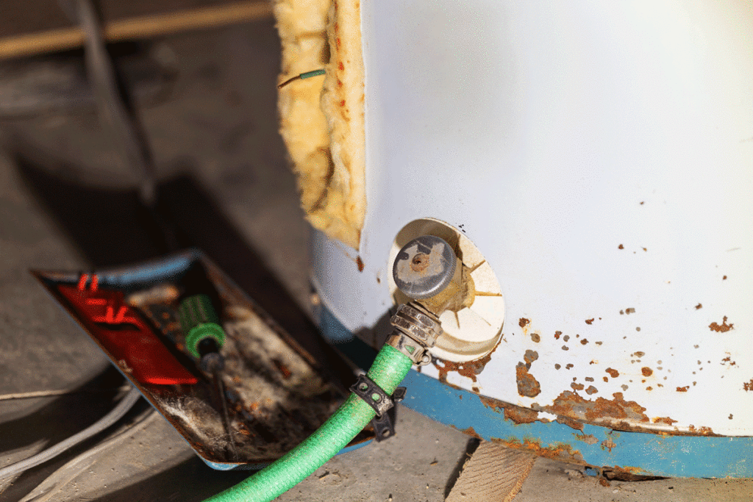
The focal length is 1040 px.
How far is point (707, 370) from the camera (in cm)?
55.1
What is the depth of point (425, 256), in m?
0.564
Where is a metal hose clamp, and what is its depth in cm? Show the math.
Location: (415, 332)
Edges: (410, 302), (420, 365)
Size in pixels = √((420 - 410)² + (365 - 302)²) = 64 px
Actual size ≈ 3.5 cm
Distance from the camera = focal length × actual size / size in pixels = 1040 × 3.5 / 64 = 56.9 cm
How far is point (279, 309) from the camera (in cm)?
84.3
